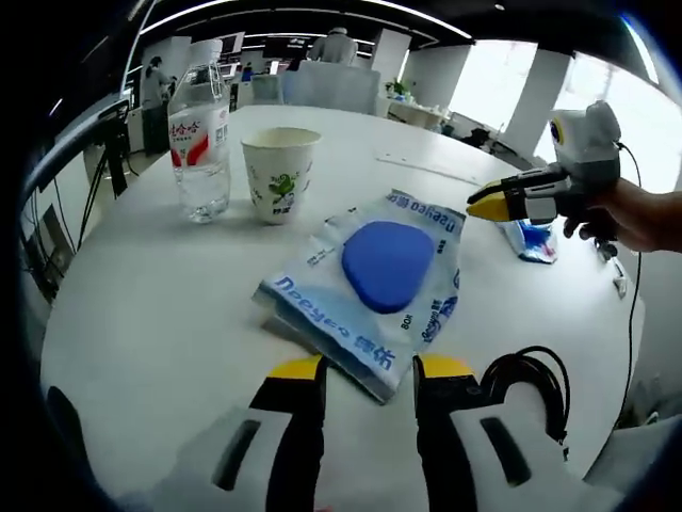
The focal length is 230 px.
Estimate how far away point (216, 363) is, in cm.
10.8
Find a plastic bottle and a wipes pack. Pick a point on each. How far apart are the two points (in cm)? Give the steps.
Plastic bottle: pixel (199, 104), depth ≈ 11.0 cm
Wipes pack: pixel (373, 346), depth ≈ 13.8 cm
Offset in the image plane ≈ 22.7 cm
Depth offset = 13.8 - 11.0 = 2.8 cm
Distance = sqrt(offset in the image plane^2 + depth offset^2) = sqrt(22.7^2 + 2.8^2) = 22.9 cm
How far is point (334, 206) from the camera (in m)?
0.249
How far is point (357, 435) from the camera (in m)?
0.101
